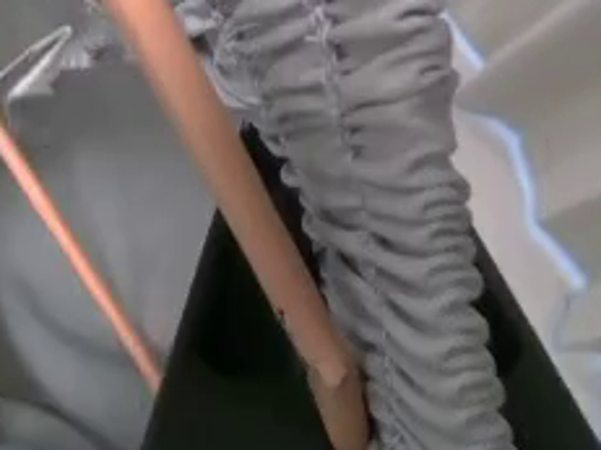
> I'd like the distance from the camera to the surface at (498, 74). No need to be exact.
Depth: 137 cm.
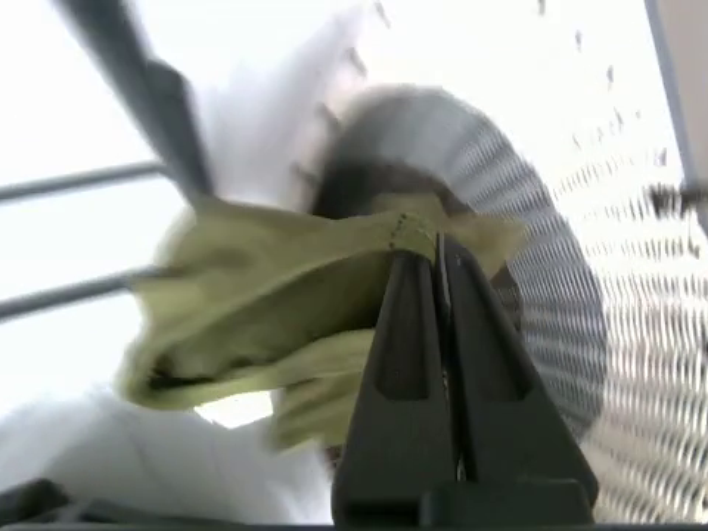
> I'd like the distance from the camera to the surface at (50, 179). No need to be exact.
Depth: 66 cm.
